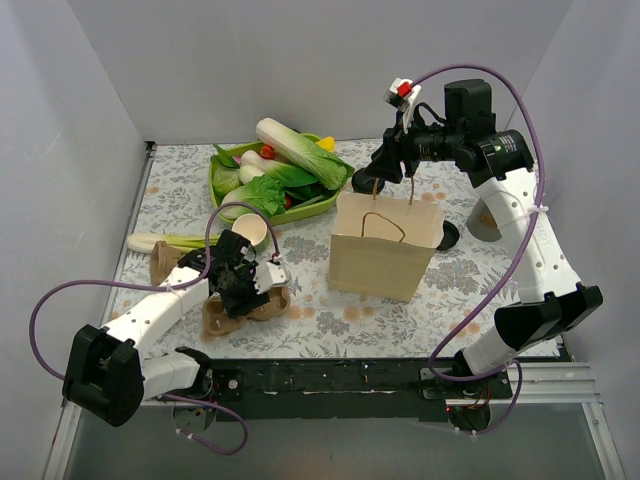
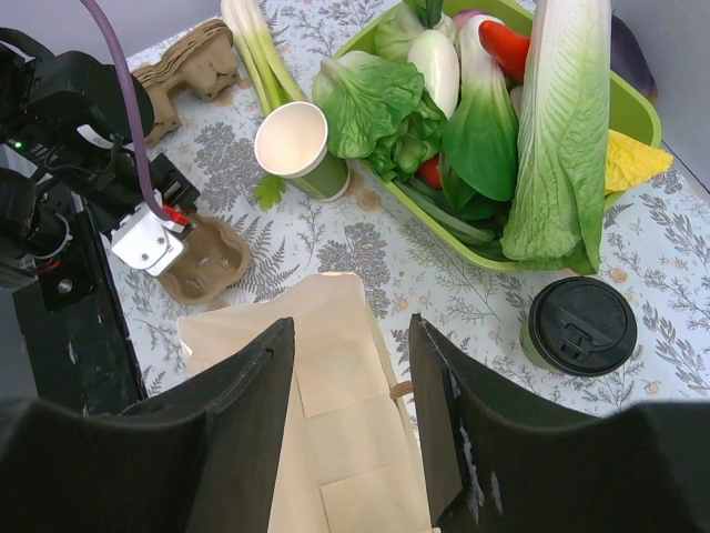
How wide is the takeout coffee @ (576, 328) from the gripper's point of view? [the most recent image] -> 90 mm
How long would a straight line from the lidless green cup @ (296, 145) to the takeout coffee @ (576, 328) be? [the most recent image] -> 336 mm
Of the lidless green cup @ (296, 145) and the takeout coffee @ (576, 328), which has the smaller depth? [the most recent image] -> the takeout coffee
